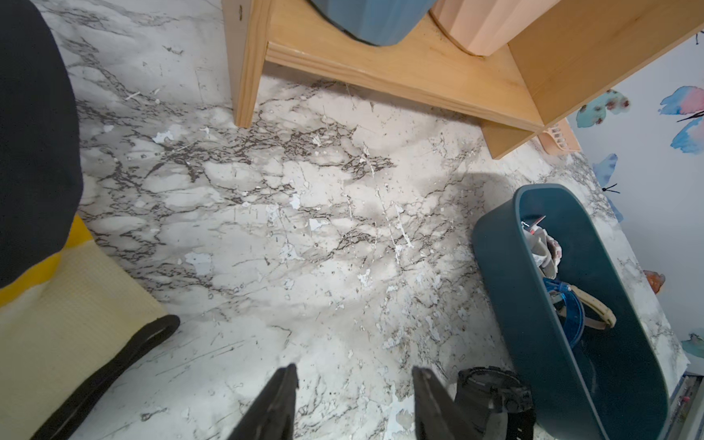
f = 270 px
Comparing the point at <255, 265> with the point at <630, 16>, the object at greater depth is the point at <630, 16>.
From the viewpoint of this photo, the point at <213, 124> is 21.5 cm away.
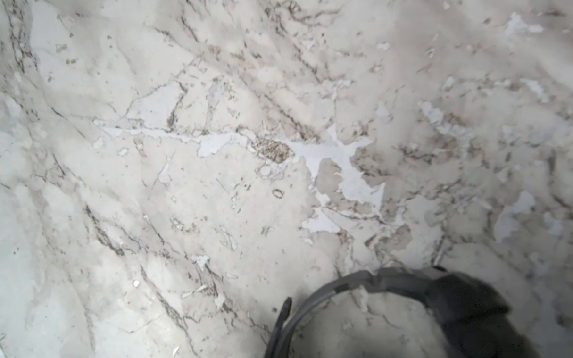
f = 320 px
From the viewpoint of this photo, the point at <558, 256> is 13.9 cm away.
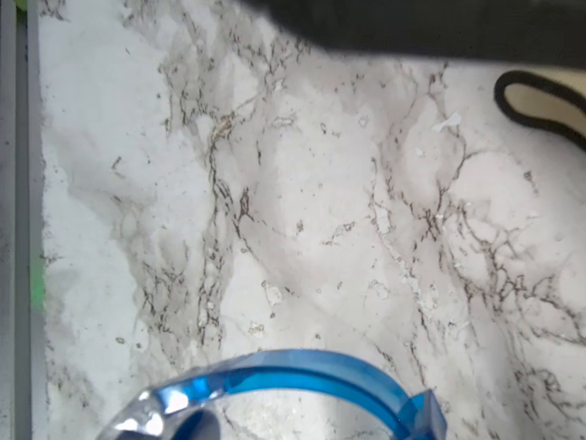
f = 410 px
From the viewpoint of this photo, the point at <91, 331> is 21.3 cm away.
